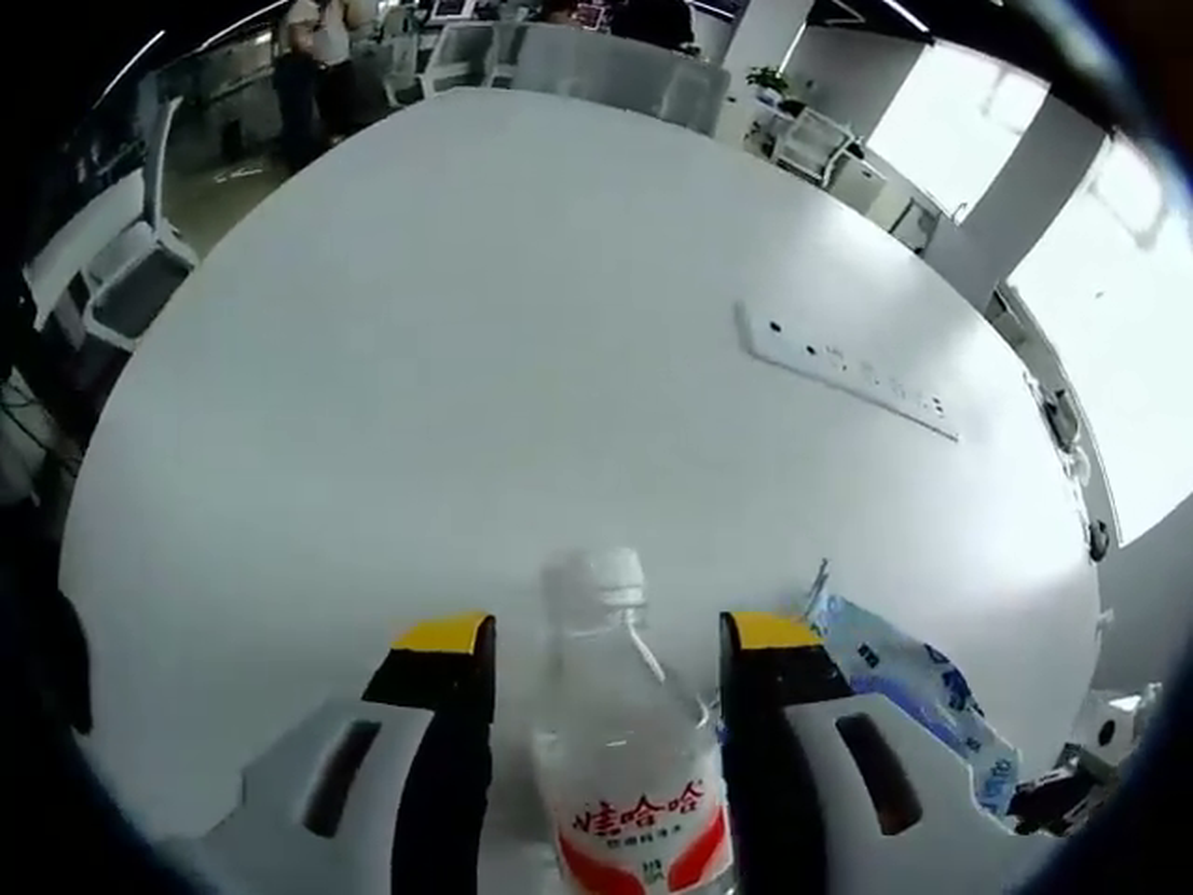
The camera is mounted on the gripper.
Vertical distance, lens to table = 15.4cm
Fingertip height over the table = 2.4cm
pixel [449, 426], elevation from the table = 0.0cm
